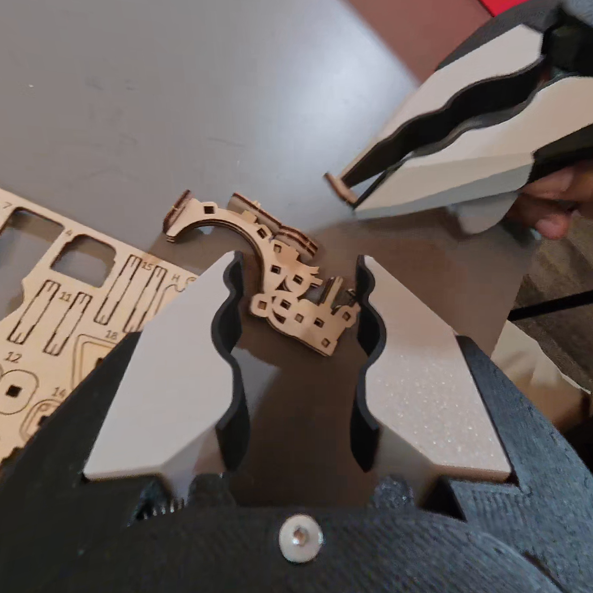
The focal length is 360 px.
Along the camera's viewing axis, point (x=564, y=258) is 151cm out.
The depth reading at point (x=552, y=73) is 16cm.
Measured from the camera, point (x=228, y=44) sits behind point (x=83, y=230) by 5cm.
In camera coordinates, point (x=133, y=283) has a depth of 13cm.
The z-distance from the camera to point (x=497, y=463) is 6cm.
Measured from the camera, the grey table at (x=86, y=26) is 16cm away.
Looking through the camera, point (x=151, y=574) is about 5cm away.
